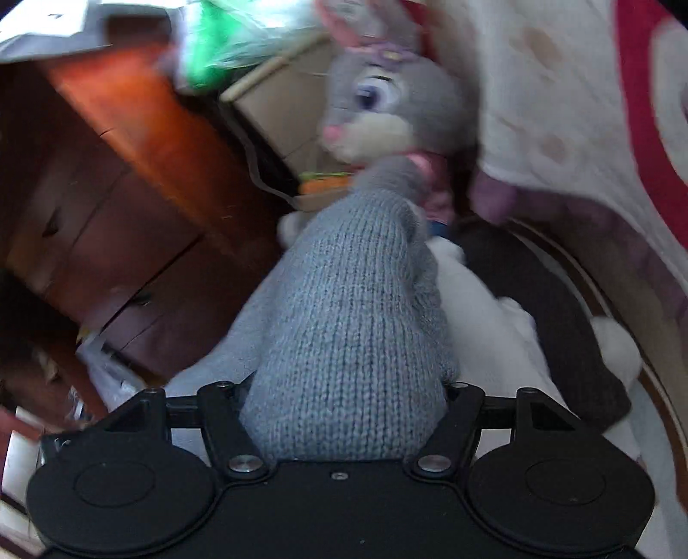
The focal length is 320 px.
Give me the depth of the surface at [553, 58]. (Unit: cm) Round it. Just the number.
17

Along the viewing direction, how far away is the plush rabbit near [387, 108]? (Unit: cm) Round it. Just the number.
35

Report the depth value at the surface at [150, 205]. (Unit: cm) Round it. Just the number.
33

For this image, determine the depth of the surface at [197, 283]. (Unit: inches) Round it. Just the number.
17

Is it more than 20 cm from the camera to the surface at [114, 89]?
yes

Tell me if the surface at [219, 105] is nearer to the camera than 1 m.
yes

